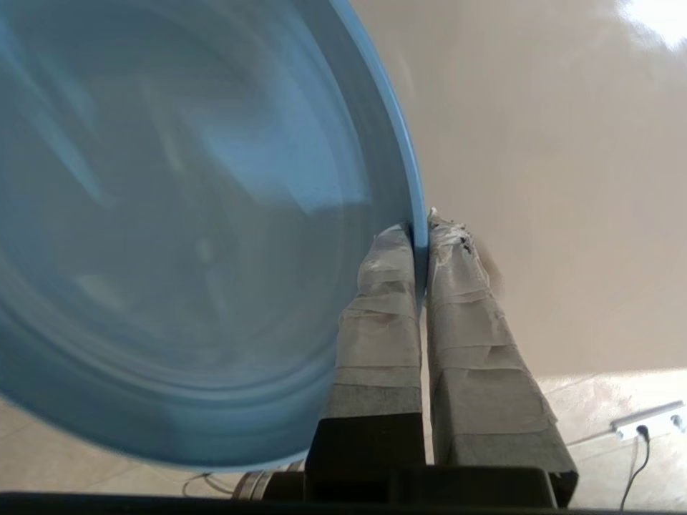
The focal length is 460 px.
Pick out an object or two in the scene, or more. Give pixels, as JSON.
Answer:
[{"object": "plate", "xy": [137, 215]}]

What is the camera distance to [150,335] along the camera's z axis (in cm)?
20.3

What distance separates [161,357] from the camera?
20.4 centimetres

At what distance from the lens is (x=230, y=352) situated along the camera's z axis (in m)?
0.198

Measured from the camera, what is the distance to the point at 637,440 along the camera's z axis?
139.9 cm

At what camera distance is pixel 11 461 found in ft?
6.074

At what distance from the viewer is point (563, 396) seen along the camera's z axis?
4.489ft

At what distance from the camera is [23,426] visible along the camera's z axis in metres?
1.755

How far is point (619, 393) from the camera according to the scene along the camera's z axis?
4.386 feet
